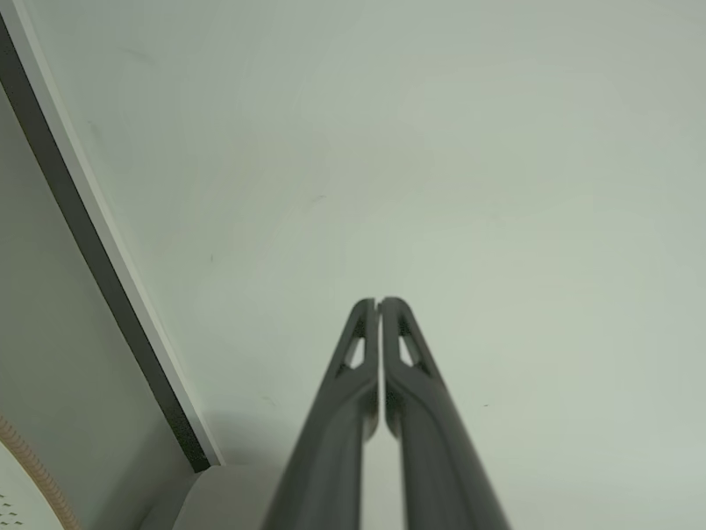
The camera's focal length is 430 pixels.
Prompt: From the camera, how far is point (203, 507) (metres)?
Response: about 0.660 metres

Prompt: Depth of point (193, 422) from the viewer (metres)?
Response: about 0.806 metres

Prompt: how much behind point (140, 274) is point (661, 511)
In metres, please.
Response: about 0.125 metres

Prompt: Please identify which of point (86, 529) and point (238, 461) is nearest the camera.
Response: point (86, 529)

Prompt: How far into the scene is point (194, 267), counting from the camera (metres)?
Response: about 0.661 metres

